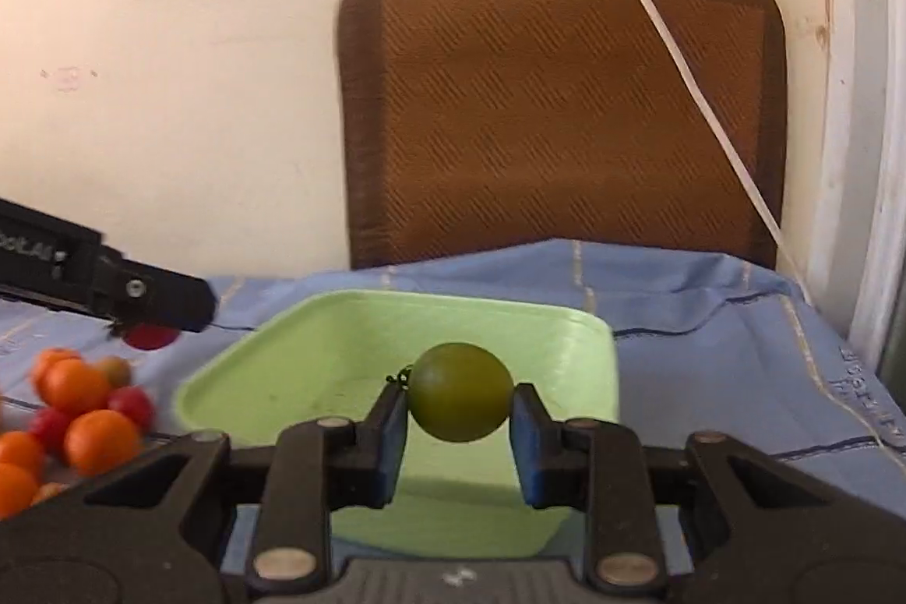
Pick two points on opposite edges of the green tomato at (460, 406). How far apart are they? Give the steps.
Actual size ≈ 2.5 cm
Edges: (460, 342), (460, 443)
Size in pixels = 443 - 342 = 101 px
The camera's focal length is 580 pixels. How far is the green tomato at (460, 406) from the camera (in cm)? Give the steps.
Depth = focal length · actual size / size in pixels = 580 · 2.5 / 101 = 14.4 cm
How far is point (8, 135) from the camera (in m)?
0.52
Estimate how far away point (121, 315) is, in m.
0.14
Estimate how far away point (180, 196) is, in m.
0.52
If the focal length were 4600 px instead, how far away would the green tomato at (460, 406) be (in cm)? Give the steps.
Depth = focal length · actual size / size in pixels = 4600 · 2.5 / 101 = 113.9 cm
